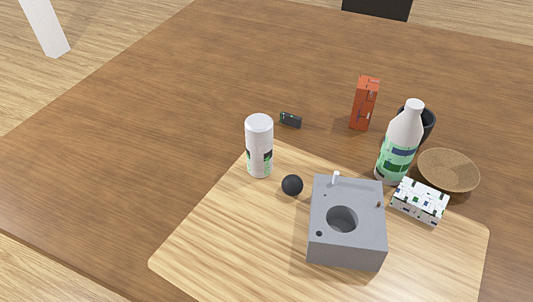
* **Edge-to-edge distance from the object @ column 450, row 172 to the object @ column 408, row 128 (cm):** 2.0
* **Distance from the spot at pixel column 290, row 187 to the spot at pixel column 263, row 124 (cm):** 13.0
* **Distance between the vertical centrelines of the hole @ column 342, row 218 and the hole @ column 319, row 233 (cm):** 4.9
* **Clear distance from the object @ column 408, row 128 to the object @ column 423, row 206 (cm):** 0.4
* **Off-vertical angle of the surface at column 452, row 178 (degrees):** 90
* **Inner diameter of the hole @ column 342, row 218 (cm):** 5.3
